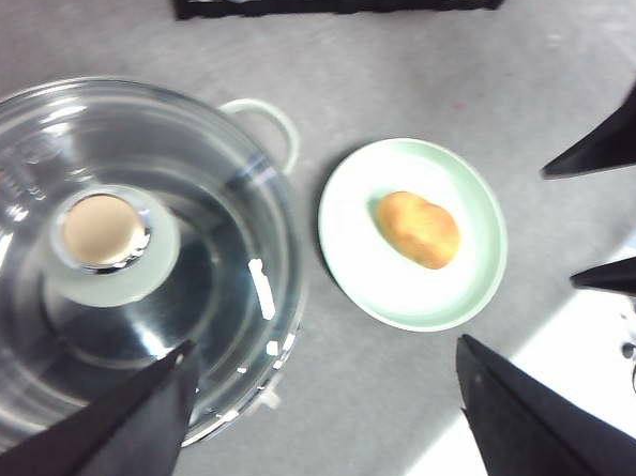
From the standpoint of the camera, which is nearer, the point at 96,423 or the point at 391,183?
the point at 96,423

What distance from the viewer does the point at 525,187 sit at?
1.889ft

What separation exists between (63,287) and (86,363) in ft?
0.445

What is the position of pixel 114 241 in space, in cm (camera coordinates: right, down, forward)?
(-10.5, 0.2, 25.6)

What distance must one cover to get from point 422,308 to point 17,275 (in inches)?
14.07

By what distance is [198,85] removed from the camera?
51.0 cm

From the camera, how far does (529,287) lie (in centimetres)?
54.0

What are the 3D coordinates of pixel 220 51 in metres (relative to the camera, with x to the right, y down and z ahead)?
(-0.105, -0.200, 0.527)

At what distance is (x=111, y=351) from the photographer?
39.1 cm

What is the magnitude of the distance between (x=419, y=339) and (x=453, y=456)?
113mm

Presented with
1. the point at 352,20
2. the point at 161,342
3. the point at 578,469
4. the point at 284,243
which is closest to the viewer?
the point at 578,469

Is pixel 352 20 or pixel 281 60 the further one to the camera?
pixel 352 20

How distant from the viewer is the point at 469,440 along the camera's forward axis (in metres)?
0.476

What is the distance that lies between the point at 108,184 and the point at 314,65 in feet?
0.881

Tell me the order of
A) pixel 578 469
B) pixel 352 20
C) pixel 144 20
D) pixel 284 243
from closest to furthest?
pixel 578 469 → pixel 284 243 → pixel 144 20 → pixel 352 20

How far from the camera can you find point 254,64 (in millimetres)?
533

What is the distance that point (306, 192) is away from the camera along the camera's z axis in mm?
508

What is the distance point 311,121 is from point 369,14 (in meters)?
0.170

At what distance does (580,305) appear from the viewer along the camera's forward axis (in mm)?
545

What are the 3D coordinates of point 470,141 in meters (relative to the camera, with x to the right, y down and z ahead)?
(0.182, -0.115, 0.575)

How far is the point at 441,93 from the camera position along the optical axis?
22.95 inches

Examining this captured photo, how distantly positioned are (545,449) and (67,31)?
21.92 inches

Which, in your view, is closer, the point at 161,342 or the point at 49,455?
the point at 49,455
